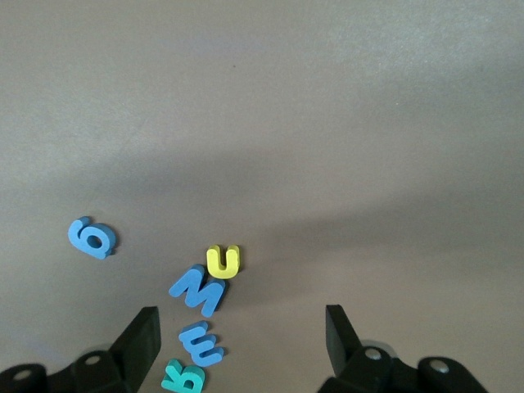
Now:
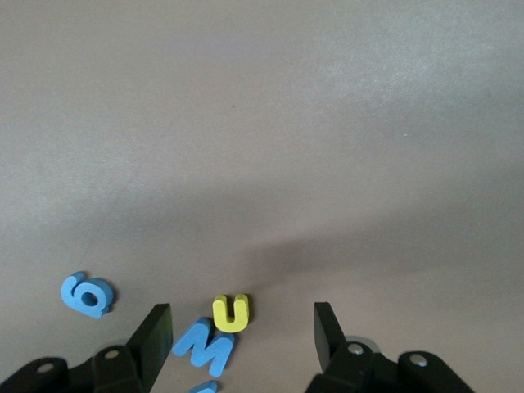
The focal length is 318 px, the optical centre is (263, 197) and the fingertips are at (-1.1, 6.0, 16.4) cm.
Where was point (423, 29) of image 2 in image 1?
out of view
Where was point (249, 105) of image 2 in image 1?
[249, 65]
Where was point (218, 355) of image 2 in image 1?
[209, 298]
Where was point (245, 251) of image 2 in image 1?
[239, 206]
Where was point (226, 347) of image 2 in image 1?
[217, 291]
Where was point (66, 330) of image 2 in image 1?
[73, 268]
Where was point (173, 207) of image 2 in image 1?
[174, 161]
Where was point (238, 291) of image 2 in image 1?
[231, 242]
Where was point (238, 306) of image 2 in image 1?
[230, 255]
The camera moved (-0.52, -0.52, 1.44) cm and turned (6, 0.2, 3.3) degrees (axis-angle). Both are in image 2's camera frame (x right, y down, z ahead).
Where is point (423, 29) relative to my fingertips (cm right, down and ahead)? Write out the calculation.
In image 1: out of view, so can't triangulate
Depth ≈ 18.5 cm
Right of the camera ≈ 9.4 cm
Down from the camera ≈ -10.0 cm
From the fingertips = (right, down, depth) − fingertips = (9.4, -10.0, 18.5) − (-1.1, 6.0, 16.4) = (10.5, -16.0, 2.1) cm
Between the fingers? no
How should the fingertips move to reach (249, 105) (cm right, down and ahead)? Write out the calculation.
In image 1: (249, 65)
Lens distortion: small
Corrected for the turn = (249, 65) rotated by (-6, -0.2, -3.3) degrees = (242, 104)
Parallax in x = 242 − 249 = -7 px, too small to triangulate
Depth ≈ 19.7 cm
Right of the camera = (x − centre x) × depth ÷ focal length = (249 − 263) × 19.7 ÷ 318 = -0.9 cm
Down from the camera = (y − centre y) × depth ÷ focal length = (105 − 197) × 19.7 ÷ 318 = -5.7 cm
From the fingertips = (right, down, depth) − fingertips = (-0.9, -5.7, 19.7) − (-1.1, 6.0, 16.4) = (0.2, -11.7, 3.3) cm
Between the fingers? no
